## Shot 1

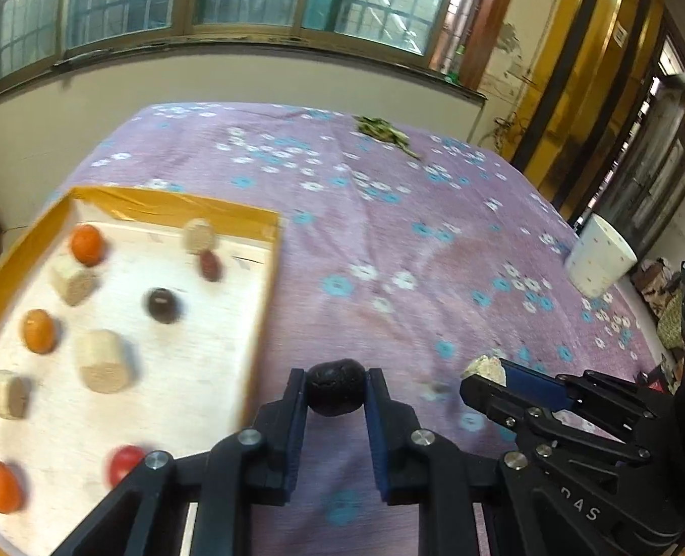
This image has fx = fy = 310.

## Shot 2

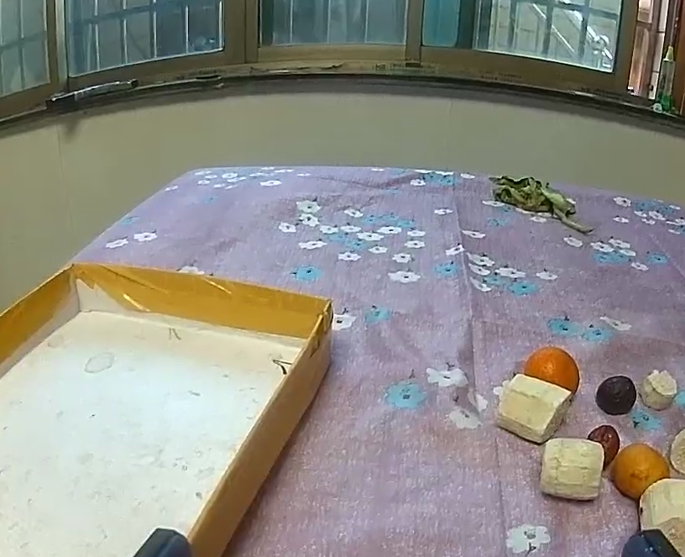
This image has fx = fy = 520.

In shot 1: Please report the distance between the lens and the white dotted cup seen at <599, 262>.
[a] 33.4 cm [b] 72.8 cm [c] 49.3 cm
[a]
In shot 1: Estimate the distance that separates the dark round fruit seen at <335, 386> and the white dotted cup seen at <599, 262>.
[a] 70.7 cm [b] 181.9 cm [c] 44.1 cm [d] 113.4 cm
[c]
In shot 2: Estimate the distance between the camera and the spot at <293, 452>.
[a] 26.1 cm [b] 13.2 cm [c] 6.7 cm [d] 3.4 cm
[a]
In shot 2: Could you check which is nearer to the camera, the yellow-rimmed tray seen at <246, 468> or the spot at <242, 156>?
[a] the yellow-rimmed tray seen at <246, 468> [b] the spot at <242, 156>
[a]
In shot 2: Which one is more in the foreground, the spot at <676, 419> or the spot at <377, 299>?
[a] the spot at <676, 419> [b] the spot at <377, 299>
[a]
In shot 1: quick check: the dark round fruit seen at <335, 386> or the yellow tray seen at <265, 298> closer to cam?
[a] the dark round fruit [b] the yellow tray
[a]
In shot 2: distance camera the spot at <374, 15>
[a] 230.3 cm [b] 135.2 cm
[b]
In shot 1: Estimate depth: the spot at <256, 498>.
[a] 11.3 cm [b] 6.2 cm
[b]
